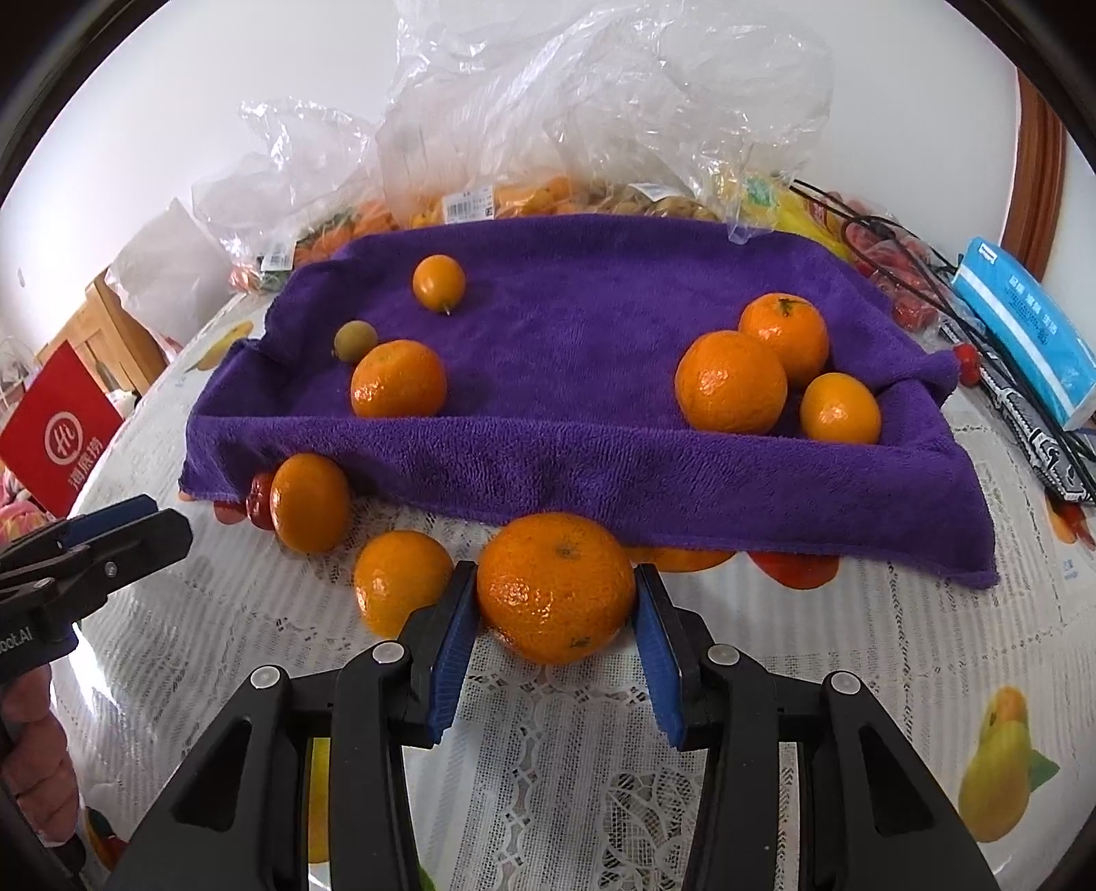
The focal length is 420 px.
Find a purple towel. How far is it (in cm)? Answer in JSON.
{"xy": [576, 320], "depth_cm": 21.8}
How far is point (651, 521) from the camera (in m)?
0.130
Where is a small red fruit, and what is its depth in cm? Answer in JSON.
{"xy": [260, 486], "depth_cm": 14.1}
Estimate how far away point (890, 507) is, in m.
0.107
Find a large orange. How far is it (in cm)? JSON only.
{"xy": [553, 580], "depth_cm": 9.8}
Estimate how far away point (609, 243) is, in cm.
25.4
